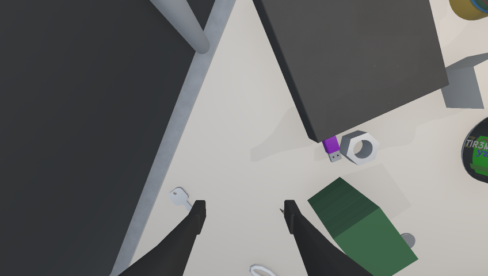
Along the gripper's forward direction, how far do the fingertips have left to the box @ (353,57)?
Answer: 4.8 cm
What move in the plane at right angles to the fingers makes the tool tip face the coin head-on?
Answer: Right 21.2 cm; down 9.1 cm
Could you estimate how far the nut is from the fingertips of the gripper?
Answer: 15.6 cm
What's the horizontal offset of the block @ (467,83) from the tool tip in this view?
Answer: Right 21.5 cm
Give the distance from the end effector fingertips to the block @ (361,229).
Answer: 10.7 cm
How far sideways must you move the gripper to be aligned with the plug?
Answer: Right 9.8 cm
